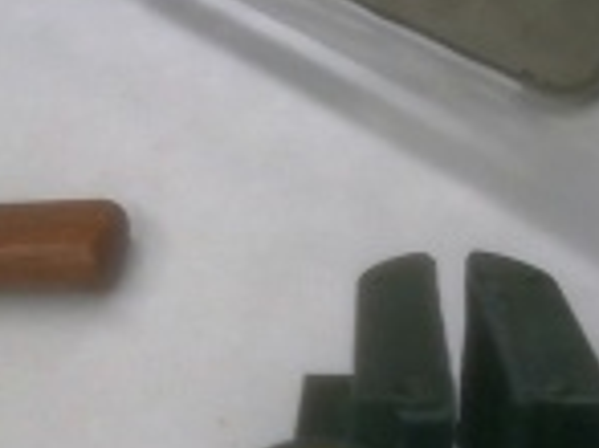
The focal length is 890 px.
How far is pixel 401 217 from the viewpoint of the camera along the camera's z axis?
155 mm

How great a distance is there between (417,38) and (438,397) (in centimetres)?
11.7

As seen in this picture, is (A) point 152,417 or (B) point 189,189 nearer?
(A) point 152,417

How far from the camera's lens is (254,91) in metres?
0.177

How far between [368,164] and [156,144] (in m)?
0.042

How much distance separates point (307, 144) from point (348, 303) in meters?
0.035

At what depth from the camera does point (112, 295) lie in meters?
0.157

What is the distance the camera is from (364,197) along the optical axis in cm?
15.9

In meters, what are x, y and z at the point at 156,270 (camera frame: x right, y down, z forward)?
(-0.025, 0.008, 0.158)

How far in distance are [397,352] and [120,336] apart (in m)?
0.082

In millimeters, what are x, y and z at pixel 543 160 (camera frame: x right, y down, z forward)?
(44, -11, 156)

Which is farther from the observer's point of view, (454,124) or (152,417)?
(454,124)

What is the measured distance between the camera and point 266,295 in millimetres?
151

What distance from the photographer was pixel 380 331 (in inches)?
3.30

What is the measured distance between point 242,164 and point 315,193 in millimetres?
16

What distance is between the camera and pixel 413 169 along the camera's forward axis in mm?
160

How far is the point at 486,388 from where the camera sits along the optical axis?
81 millimetres

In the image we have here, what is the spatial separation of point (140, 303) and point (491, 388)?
0.088m

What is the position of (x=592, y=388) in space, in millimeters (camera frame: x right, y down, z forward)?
(25, 14, 72)

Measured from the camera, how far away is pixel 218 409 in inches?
5.56
